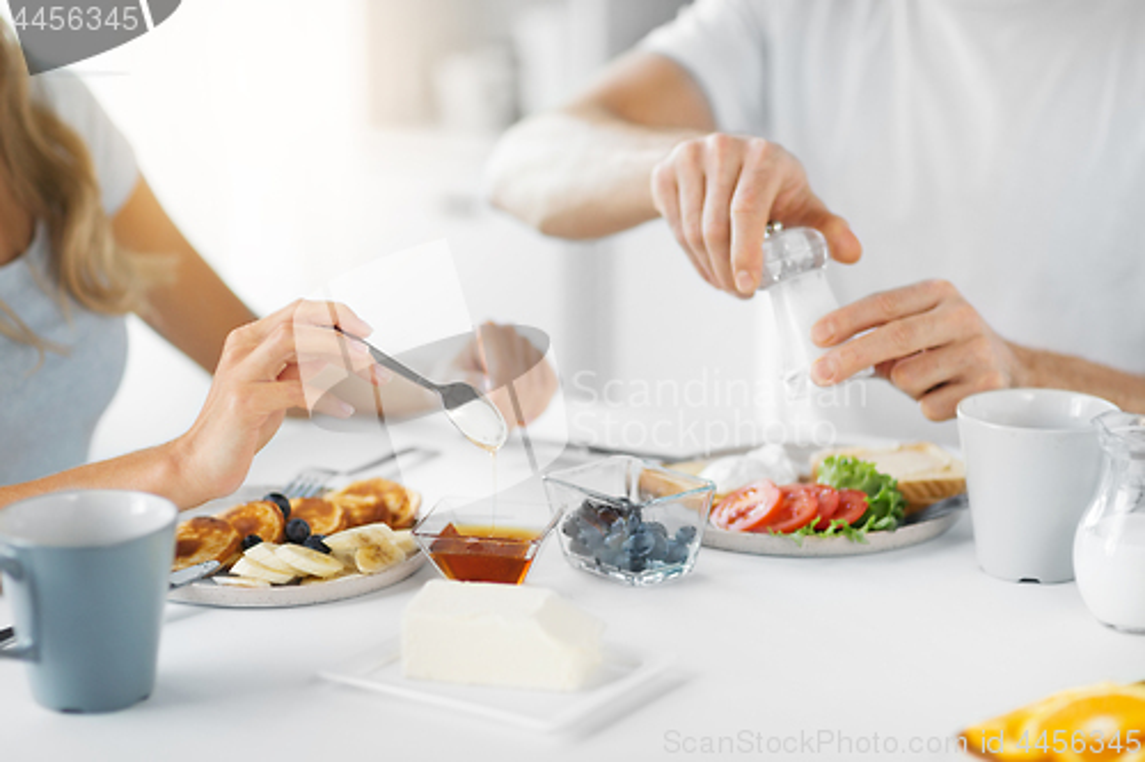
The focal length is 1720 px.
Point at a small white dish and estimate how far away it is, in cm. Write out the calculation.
Position in the image: (507, 703)
Edge pixels: (319, 676), (658, 676)
Span in pixels = 658 - 319 = 339 px
True span ~ 17.3 cm
Distance = focal length * true span / span in pixels = 1720 * 17.3 / 339 = 87.8 cm
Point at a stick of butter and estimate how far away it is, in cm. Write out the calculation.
Position in the image: (498, 637)
Edge pixels: (401, 628), (598, 646)
Span in pixels = sqrt((598 - 401)**2 + (646 - 628)**2) = 198 px
True span ~ 10.2 cm
Distance = focal length * true span / span in pixels = 1720 * 10.2 / 198 = 88.6 cm
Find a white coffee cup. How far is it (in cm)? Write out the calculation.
Position in the image: (1029, 477)
Edge pixels: (1024, 580), (1033, 390)
Span in pixels = sqrt((1033 - 1024)**2 + (580 - 390)**2) = 190 px
True span ~ 11.5 cm
Distance = focal length * true span / span in pixels = 1720 * 11.5 / 190 = 104.1 cm
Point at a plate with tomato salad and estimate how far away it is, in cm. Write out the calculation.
Position in the image: (820, 516)
Edge pixels: (708, 520), (956, 511)
Span in pixels = sqrt((956 - 708)**2 + (520 - 511)**2) = 248 px
True span ~ 15.8 cm
Distance = focal length * true span / span in pixels = 1720 * 15.8 / 248 = 109.6 cm
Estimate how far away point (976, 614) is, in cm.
99.8
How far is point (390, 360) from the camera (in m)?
1.027
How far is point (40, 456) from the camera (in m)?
1.462
